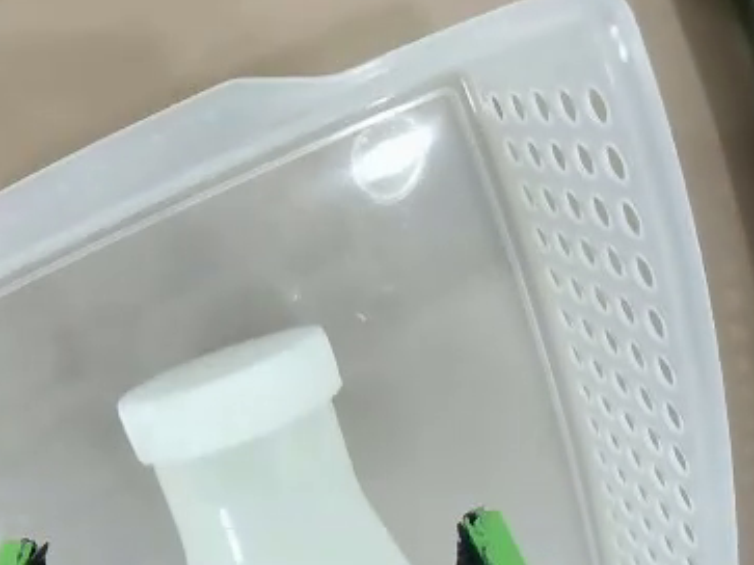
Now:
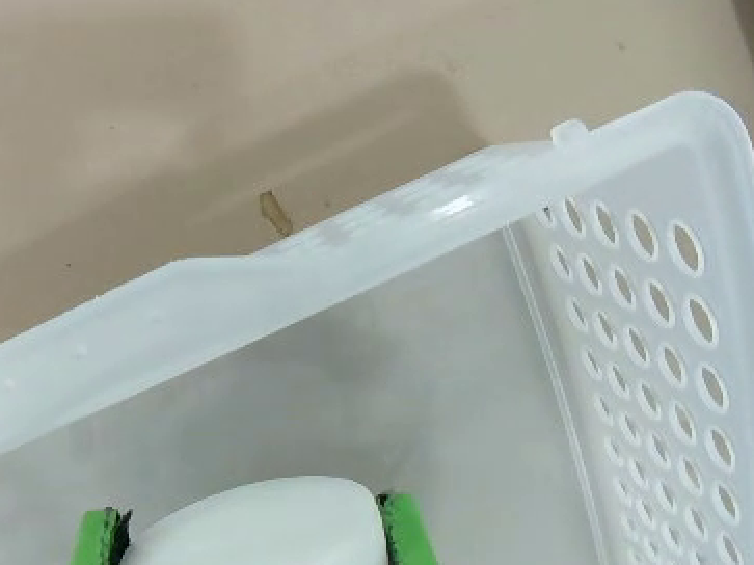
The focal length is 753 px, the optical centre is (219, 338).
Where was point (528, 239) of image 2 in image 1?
[485, 135]
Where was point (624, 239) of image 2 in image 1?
[555, 115]
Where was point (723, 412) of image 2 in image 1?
[640, 238]
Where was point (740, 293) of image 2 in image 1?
[638, 133]
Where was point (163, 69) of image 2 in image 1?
out of view
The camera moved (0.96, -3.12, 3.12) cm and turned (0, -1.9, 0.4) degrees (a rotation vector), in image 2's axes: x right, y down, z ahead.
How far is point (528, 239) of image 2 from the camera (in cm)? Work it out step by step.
In image 1: (485, 135)
Lens distortion: too large to triangulate
Depth by eye ≈ 14.9 cm
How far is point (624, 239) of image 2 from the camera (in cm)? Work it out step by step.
In image 1: (555, 115)
Lens distortion: too large to triangulate
Depth by eye ≈ 10.6 cm
